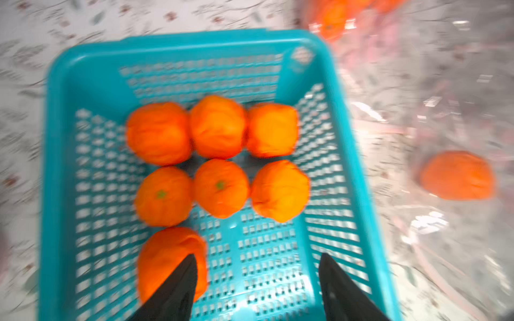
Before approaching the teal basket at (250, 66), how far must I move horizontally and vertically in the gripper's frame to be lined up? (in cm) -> Left: 0.7 cm, up: 8.5 cm
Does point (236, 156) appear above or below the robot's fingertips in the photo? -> Above
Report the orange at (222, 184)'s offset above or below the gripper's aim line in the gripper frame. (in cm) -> Down: 2.4 cm
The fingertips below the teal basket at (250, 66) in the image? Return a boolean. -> True
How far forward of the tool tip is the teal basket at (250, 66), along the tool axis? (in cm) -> About 15.6 cm
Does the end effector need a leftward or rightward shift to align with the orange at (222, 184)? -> Left
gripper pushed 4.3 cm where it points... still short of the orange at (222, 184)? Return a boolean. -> True
